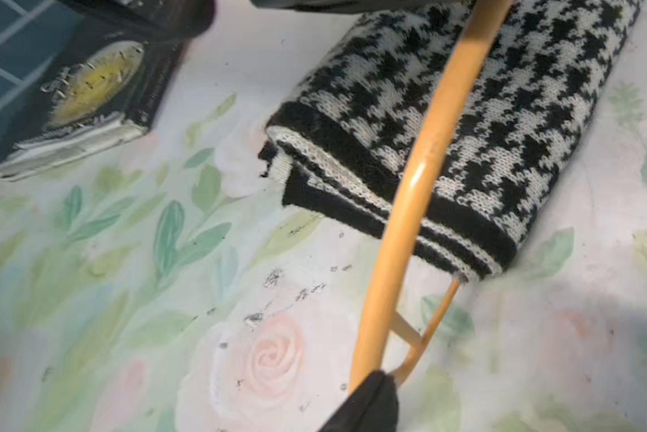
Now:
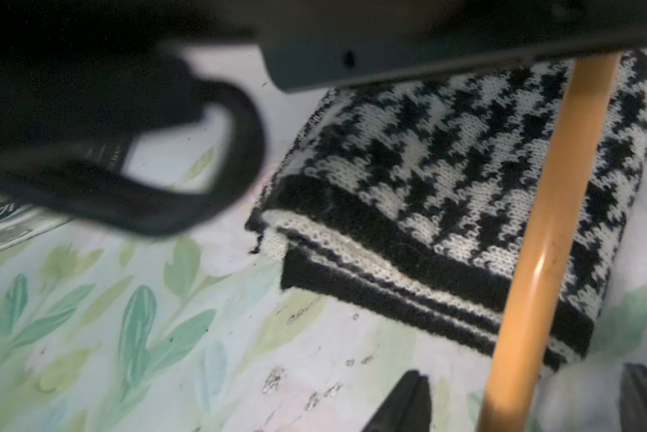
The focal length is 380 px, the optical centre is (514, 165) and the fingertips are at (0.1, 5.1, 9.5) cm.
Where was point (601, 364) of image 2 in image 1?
[526, 281]
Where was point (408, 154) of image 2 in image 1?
[384, 98]
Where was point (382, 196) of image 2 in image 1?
[359, 127]
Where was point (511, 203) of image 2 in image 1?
[462, 146]
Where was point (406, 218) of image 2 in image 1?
[377, 148]
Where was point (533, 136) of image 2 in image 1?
[491, 96]
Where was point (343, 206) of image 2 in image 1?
[327, 129]
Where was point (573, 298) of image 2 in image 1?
[497, 220]
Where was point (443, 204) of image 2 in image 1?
[409, 142]
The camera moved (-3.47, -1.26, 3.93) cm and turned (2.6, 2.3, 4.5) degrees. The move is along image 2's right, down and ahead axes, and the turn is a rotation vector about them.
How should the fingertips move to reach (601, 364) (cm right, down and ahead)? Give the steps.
In image 1: (526, 281)
Lens distortion: small
With the camera's turn undone = (526, 281) rotated by (-2.6, -2.3, -4.5) degrees = (521, 299)
Parallax in x = 521 - 601 = -80 px
Pixels from centre = 521 - 514 = 7 px
Depth = (focal length * move right - pixels from centre * move ahead) / parallax = (380 * (-3.47) - 7 * 3.93) / (-80) = (-1318.6 - 27.51) / (-80) = -1346.11 / (-80) = 16.8 cm
Right of the camera: about 3.8 cm
Down from the camera: about 8.2 cm
Offset = (right, down, depth) - fingertips = (3.8, 8.2, 16.8) - (0.1, 5.1, 9.5) = (3.7, 3.1, 7.3) cm
Between the fingers? no
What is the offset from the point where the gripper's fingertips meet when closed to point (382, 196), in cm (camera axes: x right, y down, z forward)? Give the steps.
In image 1: (359, 127)
Lens distortion: small
With the camera's turn undone = (359, 127) rotated by (-2.6, -2.3, -4.5) degrees = (339, 157)
Parallax in x = 339 - 382 = -43 px
Pixels from centre = 339 - 514 = -175 px
Depth = (focal length * move right - pixels from centre * move ahead) / parallax = (380 * (-3.47) - (-175) * 3.93) / (-43) = (-1318.6 - (-687.75)) / (-43) = -630.85 / (-43) = 14.7 cm
Right of the camera = (x - centre x) * depth / focal length = (382 - 514) * 14.7 / 380 = -5.1 cm
Down from the camera = (y - centre y) * depth / focal length = (196 - 165) * 14.7 / 380 = 1.2 cm
Offset = (right, down, depth) - fingertips = (-5.1, 1.2, 14.7) - (0.1, 5.1, 9.5) = (-5.2, -3.9, 5.2) cm
Between the fingers? no
